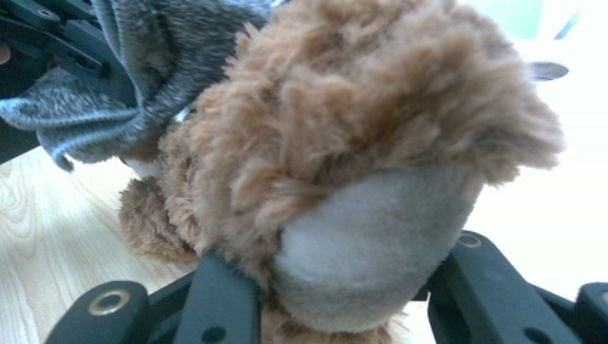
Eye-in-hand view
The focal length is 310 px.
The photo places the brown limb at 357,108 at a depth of five centimetres.
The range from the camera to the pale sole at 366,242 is six centimetres.
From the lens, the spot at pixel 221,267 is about seven centimetres away.
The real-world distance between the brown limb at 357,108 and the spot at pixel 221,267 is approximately four centimetres.
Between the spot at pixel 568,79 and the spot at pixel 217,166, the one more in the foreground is the spot at pixel 217,166.
